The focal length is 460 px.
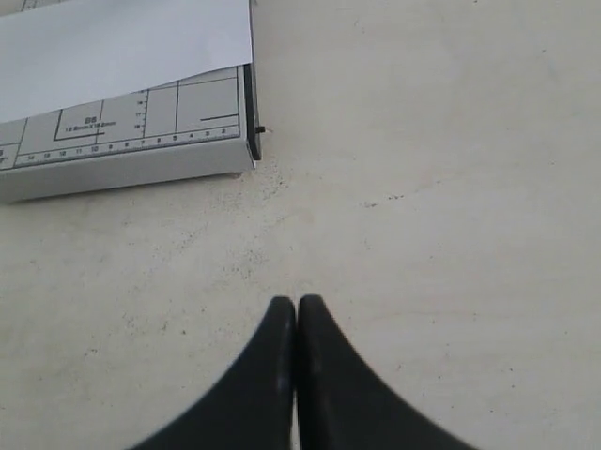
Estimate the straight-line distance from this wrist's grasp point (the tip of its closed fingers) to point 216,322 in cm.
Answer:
14.8

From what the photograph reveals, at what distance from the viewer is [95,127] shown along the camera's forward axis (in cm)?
29.0

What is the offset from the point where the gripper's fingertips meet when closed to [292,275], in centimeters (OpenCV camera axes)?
(-0.3, 0.9, 14.6)

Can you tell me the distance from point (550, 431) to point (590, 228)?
11.2cm

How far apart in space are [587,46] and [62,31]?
1.233 ft

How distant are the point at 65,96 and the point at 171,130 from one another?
0.280ft

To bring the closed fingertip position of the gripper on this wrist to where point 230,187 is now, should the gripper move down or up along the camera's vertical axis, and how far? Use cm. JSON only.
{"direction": "up", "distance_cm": 4.2}

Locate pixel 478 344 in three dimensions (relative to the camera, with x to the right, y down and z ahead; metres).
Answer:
(0.090, 0.071, 0.235)

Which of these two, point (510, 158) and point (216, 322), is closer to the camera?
point (216, 322)

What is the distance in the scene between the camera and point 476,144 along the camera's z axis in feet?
0.974

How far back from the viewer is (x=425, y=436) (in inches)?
2.45

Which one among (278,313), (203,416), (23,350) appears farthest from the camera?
(23,350)

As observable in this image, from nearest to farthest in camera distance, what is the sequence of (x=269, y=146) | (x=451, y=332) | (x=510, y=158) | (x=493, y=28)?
(x=451, y=332) → (x=510, y=158) → (x=269, y=146) → (x=493, y=28)

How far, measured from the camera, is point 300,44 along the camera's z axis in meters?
0.364

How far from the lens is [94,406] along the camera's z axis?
242 millimetres

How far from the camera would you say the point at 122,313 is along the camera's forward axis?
266 mm

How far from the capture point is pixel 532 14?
1.147ft

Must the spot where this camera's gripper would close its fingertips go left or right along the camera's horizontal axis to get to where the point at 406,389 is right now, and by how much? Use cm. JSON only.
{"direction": "right", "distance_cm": 5.3}

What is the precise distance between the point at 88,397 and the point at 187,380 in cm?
5.3

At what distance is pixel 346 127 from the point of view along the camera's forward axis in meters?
0.317

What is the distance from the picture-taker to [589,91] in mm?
307

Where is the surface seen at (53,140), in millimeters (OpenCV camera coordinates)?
(-152, -39, 289)

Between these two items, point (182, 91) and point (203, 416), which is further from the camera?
point (182, 91)

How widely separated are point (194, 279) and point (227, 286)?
0.021m

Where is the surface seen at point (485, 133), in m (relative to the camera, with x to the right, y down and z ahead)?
(0.120, -0.045, 0.300)

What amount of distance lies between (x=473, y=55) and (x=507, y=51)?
2.4cm

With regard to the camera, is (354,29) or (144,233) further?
(354,29)
